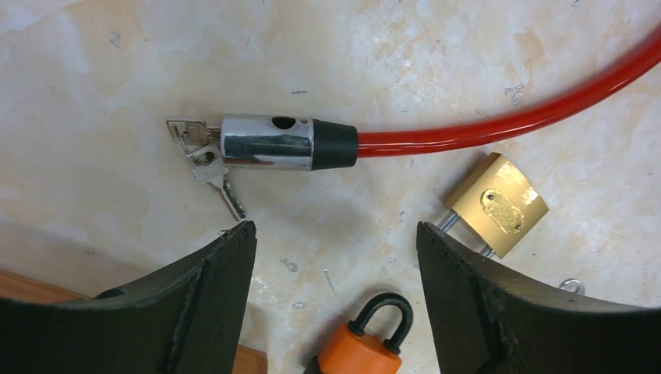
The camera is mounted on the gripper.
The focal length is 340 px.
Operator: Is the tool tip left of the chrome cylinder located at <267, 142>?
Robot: Nope.
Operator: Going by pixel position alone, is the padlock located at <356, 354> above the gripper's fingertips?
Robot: Nope.
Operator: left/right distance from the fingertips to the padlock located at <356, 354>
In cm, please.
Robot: 1.1cm right.
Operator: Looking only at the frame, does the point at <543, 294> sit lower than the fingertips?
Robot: Yep.
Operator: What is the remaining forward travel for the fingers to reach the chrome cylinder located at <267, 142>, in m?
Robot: ~0.025m.
